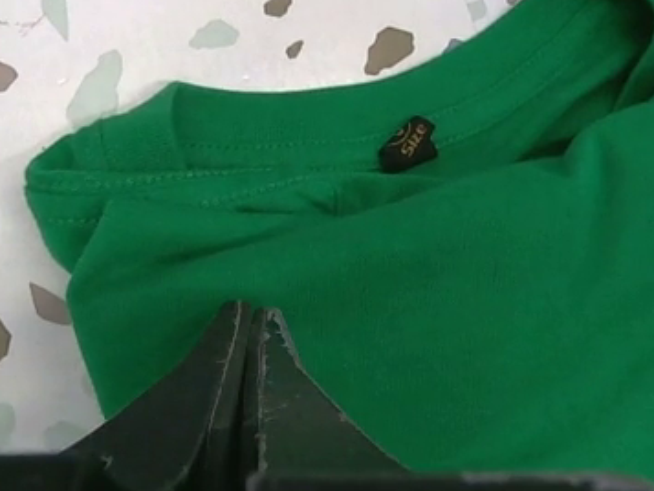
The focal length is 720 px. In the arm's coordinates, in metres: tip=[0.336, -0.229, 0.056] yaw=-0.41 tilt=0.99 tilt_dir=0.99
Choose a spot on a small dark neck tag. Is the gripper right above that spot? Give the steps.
Small dark neck tag: at (409, 149)
Going straight down, the gripper lands at: (216, 317)
Error right in the image ≈ 0.053 m
Error up in the image ≈ 0.047 m
Image right, in the arm's axes = (cos(yaw), sin(yaw)) = (cos(-0.41), sin(-0.41)) = (0.917, -0.399)
Image up, in the arm's axes = (-sin(yaw), cos(yaw)) = (0.399, 0.917)
Move = error right * image right + error up * image up = 0.053 * (0.917, -0.399) + 0.047 * (0.399, 0.917) = (0.067, 0.022) m
New position = tip + move = (0.336, -0.229) + (0.067, 0.022) = (0.403, -0.207) m
Distance to move = sqrt(0.067^2 + 0.022^2) = 0.071 m
Lined up (within 0.02 m)? 0.071 >= 0.02, so no
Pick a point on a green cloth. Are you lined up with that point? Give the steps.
Green cloth: at (632, 299)
Going straight down, the gripper lands at: (216, 317)
Error right in the image ≈ 0.101 m
Error up in the image ≈ 0.005 m
Image right, in the arm's axes = (cos(yaw), sin(yaw)) = (cos(-0.41), sin(-0.41)) = (0.917, -0.399)
Image up, in the arm's axes = (-sin(yaw), cos(yaw)) = (0.399, 0.917)
Move = error right * image right + error up * image up = 0.101 * (0.917, -0.399) + 0.005 * (0.399, 0.917) = (0.095, -0.036) m
New position = tip + move = (0.336, -0.229) + (0.095, -0.036) = (0.431, -0.265) m
Distance to move = sqrt(0.095^2 + (-0.036)^2) = 0.102 m
Lined up (within 0.02 m)? 0.102 >= 0.02, so no
